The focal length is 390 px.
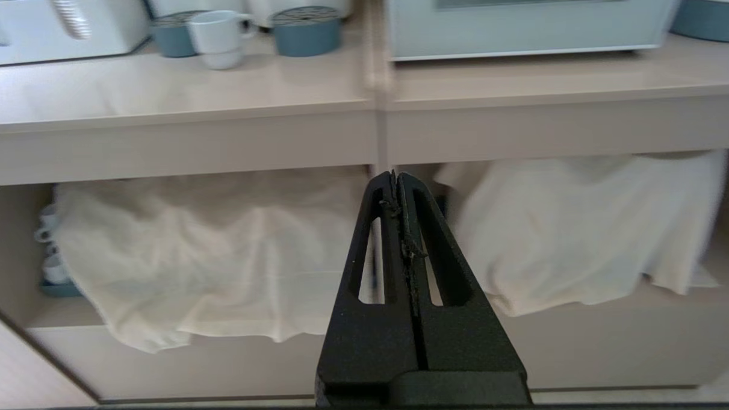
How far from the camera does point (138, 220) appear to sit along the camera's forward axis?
2.760 ft

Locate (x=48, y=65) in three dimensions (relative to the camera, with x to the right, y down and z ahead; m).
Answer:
(-0.579, -0.255, 0.709)

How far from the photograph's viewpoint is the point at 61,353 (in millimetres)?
925

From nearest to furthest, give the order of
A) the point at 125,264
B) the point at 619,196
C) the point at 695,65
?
the point at 695,65, the point at 619,196, the point at 125,264

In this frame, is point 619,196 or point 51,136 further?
point 619,196

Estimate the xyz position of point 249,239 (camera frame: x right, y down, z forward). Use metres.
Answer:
(-0.236, 0.071, 0.798)

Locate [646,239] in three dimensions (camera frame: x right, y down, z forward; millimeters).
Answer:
(561, 68, 773)

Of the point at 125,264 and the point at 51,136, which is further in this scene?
the point at 125,264

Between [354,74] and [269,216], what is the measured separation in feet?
1.15

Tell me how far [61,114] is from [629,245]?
997 mm

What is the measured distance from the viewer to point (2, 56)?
2.333ft

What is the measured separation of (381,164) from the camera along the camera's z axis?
0.58 meters

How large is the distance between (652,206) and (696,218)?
10.6 cm

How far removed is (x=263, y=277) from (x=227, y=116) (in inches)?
15.75

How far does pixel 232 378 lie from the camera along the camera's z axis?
1.01 meters

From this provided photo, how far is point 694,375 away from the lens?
39.80 inches

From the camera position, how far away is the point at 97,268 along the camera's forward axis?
0.85 meters

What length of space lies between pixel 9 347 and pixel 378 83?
102.2cm

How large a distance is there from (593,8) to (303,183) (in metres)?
0.58

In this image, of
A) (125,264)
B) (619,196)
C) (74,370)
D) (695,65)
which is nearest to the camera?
(695,65)

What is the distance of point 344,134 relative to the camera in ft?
1.78

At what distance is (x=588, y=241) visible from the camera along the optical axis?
78.0cm
